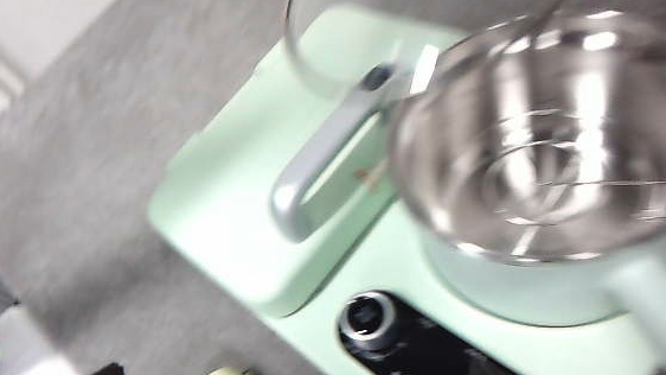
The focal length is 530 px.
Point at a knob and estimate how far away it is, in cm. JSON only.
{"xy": [370, 326], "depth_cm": 32.2}
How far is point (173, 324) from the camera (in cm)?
47.2
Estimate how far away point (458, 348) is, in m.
0.313
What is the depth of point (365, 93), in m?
0.343
